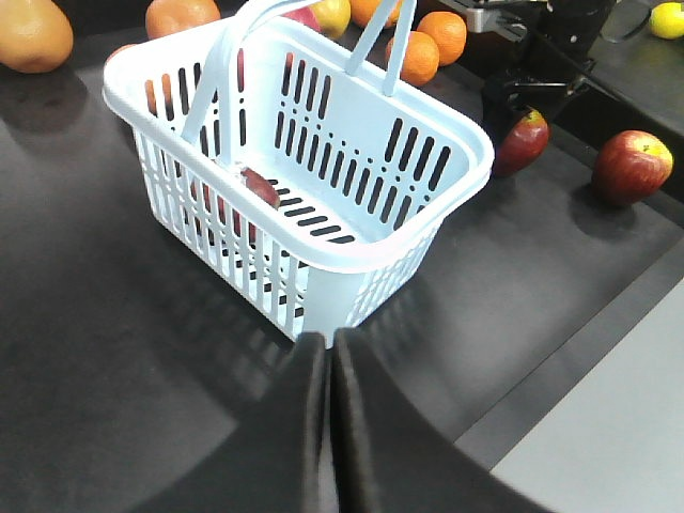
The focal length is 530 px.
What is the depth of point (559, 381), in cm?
40.9
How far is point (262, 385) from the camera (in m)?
0.401
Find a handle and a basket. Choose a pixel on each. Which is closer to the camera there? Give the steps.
Handle: at (227, 45), depth ≈ 28.3 cm
Basket: at (369, 160), depth ≈ 49.6 cm
Compare the depths: 28.3 < 49.6
Closer to the camera: handle
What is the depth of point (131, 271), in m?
0.456
